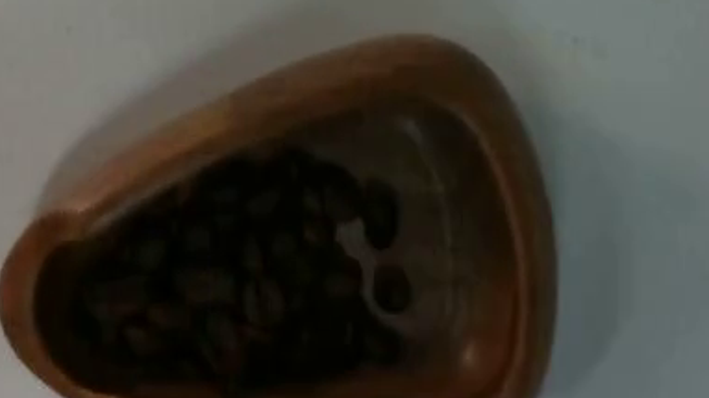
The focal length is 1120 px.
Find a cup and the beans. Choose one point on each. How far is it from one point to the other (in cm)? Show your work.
Cup: pixel (519, 250), depth: about 20.2 cm
Beans: pixel (232, 286), depth: about 20.3 cm
Offset in the image plane: about 5.2 cm
Depth offset = 20.3 - 20.2 = 0.1 cm
Straight-line distance = sqrt(offset in the image plane^2 + depth offset^2) = sqrt(5.2^2 + 0.1^2) = 5.2 cm
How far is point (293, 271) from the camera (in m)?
0.205
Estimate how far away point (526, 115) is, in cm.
21.9
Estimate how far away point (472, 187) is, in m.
0.206
